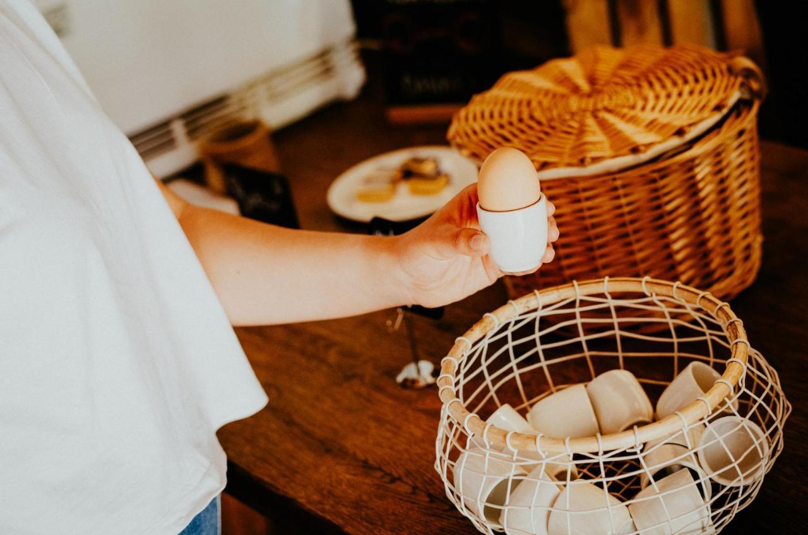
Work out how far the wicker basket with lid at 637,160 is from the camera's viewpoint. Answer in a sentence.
From the lens, the wicker basket with lid at 637,160 is about 900 mm away.

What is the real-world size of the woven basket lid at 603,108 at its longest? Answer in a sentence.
Based on the photo, the length of the woven basket lid at 603,108 is estimated at 290 mm.

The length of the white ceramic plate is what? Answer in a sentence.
The estimate for the length of the white ceramic plate is 187 mm.

